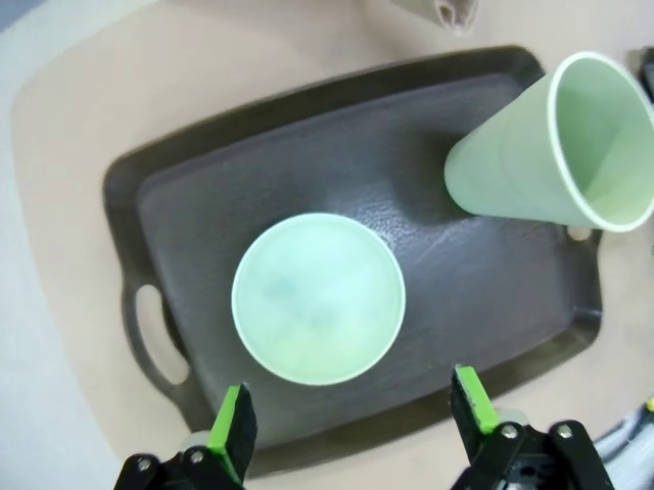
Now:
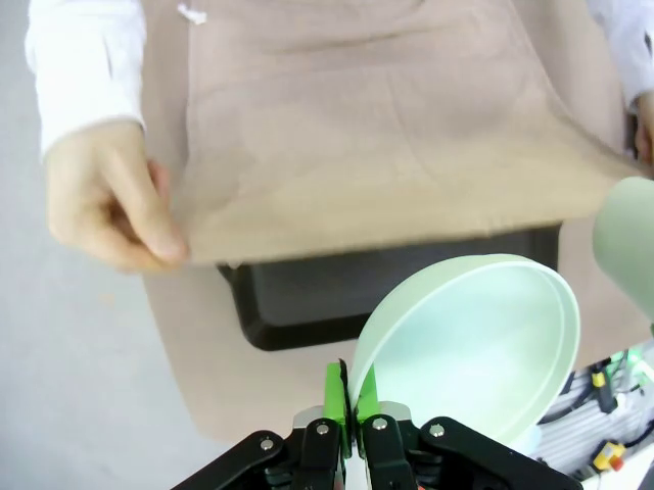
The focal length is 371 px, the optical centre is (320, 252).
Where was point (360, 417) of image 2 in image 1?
on the gripper
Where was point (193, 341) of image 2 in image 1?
hidden
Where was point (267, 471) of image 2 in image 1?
on the gripper
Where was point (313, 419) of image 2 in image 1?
on the gripper
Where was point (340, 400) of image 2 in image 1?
on the gripper
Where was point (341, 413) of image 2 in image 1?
on the gripper
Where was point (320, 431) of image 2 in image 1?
on the gripper
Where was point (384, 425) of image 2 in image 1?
on the gripper
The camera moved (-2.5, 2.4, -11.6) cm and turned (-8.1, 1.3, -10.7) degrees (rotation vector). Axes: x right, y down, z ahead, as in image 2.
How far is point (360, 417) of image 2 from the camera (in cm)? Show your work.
Match in image 1: it moves with the camera, so can't triangulate
Depth ~ 10.9 cm
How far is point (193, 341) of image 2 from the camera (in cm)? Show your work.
Match in image 1: hidden, so can't triangulate
Depth ~ 42.8 cm
